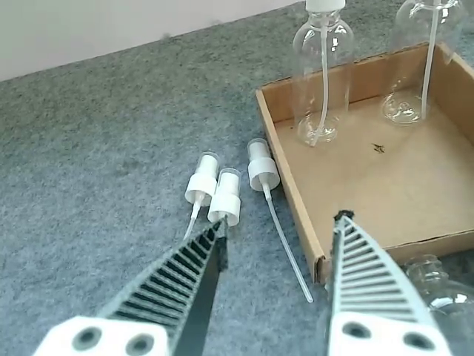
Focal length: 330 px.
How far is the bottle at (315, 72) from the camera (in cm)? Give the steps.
Actual span ≈ 3.9 cm
Endpoints: (294, 72), (350, 73)
Span in the image = √((350 - 294)² + (73 - 72)²) = 56 px
Depth = focal length × actual span / span in the image = 330 × 3.9 / 56 = 23.0 cm
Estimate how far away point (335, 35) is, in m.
0.212
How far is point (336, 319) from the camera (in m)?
0.082
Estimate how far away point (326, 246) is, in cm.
22.7
